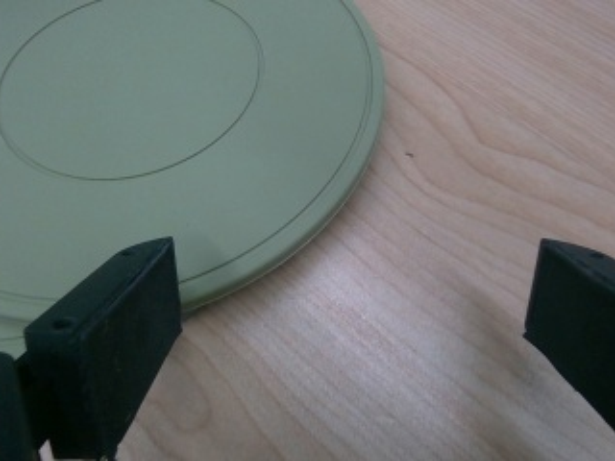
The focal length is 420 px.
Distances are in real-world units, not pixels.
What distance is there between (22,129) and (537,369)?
15.3cm

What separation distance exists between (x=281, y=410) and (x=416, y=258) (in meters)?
0.055

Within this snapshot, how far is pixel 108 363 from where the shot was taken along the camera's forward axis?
0.062 m

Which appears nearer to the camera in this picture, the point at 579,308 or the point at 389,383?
the point at 579,308

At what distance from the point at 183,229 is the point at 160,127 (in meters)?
0.034

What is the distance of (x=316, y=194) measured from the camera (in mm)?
118

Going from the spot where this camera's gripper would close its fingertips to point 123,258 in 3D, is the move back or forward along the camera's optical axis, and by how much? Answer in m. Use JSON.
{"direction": "back", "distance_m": 0.035}

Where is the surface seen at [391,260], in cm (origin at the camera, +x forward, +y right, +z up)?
(12.0, 2.4, -0.9)

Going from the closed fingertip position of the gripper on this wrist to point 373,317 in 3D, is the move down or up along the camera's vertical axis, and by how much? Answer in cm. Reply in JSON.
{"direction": "down", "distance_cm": 1.7}

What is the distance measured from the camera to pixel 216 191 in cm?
11.5

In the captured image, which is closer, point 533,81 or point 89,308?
point 89,308

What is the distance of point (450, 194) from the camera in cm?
12.9

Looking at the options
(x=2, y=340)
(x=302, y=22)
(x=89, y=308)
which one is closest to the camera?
(x=89, y=308)

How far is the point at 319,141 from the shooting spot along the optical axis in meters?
0.115

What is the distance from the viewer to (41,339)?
5.5 cm

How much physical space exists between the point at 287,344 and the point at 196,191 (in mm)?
47

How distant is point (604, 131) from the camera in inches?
5.47

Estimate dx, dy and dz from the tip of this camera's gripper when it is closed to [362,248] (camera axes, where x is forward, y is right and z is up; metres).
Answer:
(0.010, 0.005, 0.001)

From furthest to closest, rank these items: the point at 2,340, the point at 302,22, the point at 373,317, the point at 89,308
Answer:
1. the point at 302,22
2. the point at 373,317
3. the point at 2,340
4. the point at 89,308

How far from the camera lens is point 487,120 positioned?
0.142m

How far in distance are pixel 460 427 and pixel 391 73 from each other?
0.388 feet

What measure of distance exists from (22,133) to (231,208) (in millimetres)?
61

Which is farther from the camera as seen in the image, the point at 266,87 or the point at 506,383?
the point at 266,87

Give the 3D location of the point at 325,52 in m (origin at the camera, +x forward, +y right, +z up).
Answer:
(0.134, 0.006, 0.057)

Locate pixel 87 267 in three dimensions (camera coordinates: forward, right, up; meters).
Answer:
(0.099, -0.052, -0.009)

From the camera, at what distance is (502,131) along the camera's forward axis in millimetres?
140

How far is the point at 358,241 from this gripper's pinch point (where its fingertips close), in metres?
0.012
